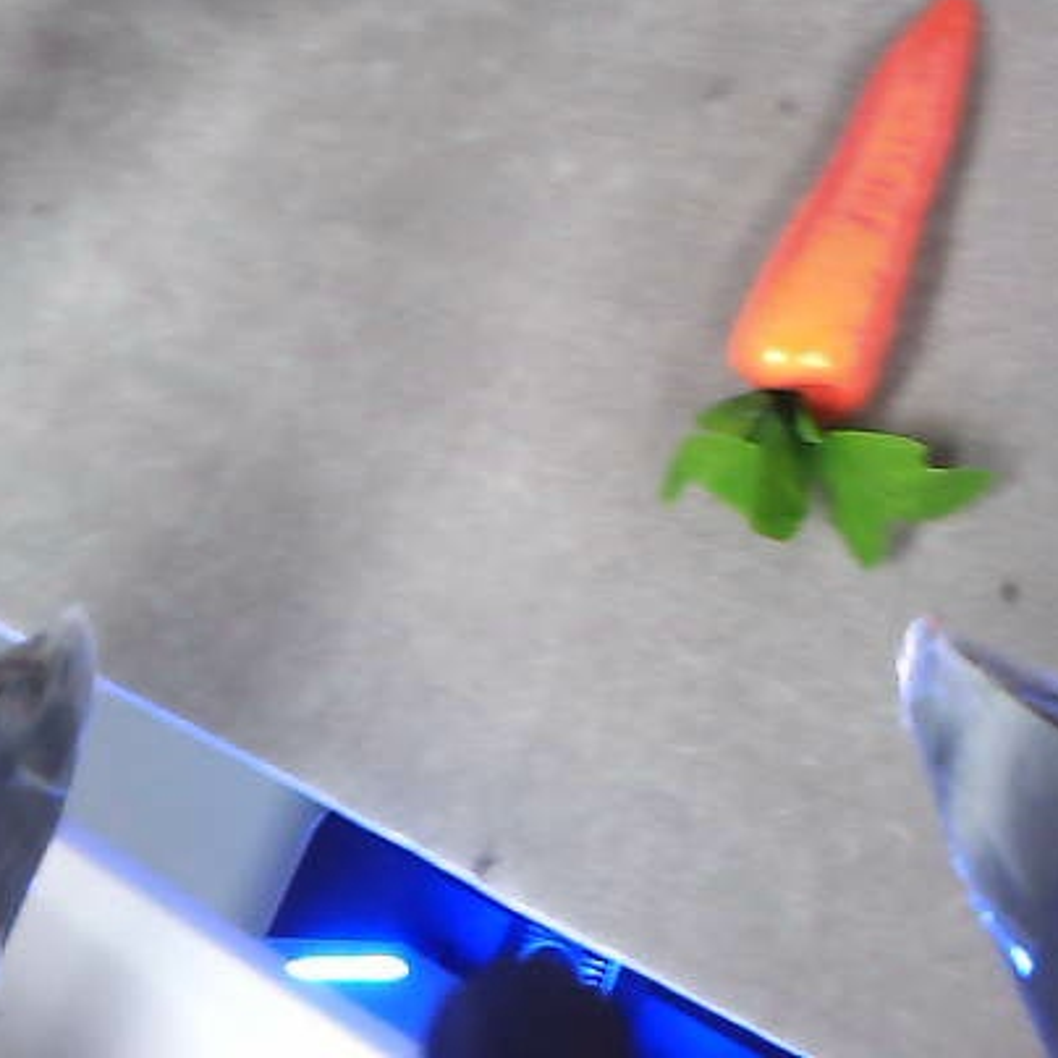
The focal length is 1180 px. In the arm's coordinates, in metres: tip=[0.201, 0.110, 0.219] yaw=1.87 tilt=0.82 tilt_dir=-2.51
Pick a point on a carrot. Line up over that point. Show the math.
Carrot: pixel (815, 323)
Where the gripper would land: (762, 806)
Gap right in the picture ~ 0.029 m
Gap up in the picture ~ 0.120 m
Picture right, in the arm's axes = (cos(yaw), sin(yaw)) = (cos(1.87), sin(1.87)) = (-0.295, 0.956)
Picture up, in the arm's axes = (-sin(yaw), cos(yaw)) = (-0.956, -0.295)
Move = gap right * picture right + gap up * picture up = 0.029 * (-0.295, 0.956) + 0.120 * (-0.956, -0.295) = (-0.123, -0.008) m
Target = tip + move = (0.201, 0.110) + (-0.123, -0.008) = (0.078, 0.102) m
Length of the move = sqrt((-0.123)**2 + (-0.008)**2) = 0.123 m
Lined up to begin with (within 0.02 m)? 0.123 >= 0.02, so no
